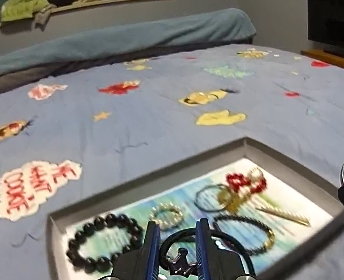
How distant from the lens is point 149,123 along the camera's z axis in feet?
1.88

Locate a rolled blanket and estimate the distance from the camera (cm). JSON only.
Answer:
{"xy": [89, 48], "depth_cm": 114.1}

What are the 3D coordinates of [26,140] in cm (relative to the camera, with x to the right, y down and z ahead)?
(-32.6, -0.3, 56.8)

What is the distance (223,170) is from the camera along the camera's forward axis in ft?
1.27

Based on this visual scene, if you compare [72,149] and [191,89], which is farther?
[191,89]

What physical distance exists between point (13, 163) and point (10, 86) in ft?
2.25

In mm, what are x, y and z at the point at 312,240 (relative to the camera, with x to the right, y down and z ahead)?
(129, 90, 222)

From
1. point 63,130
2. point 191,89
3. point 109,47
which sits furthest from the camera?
point 109,47

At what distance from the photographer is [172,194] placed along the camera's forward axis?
1.178 feet

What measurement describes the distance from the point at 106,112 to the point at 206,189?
1.270ft

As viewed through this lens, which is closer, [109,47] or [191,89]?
[191,89]

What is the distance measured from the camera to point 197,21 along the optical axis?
128.2 cm

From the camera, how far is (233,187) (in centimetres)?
35.0

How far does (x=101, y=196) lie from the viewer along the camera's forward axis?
0.33 meters

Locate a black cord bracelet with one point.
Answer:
(175, 246)

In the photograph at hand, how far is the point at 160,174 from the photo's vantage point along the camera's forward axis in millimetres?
358

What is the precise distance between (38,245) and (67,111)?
47.7 centimetres

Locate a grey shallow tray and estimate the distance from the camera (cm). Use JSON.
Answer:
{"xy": [243, 146], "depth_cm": 40.3}

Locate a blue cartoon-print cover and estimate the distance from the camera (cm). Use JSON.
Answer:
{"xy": [134, 116], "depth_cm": 61.8}

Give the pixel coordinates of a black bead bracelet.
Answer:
[104, 243]

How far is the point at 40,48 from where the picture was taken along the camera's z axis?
1076 mm

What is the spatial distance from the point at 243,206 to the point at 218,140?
170 mm
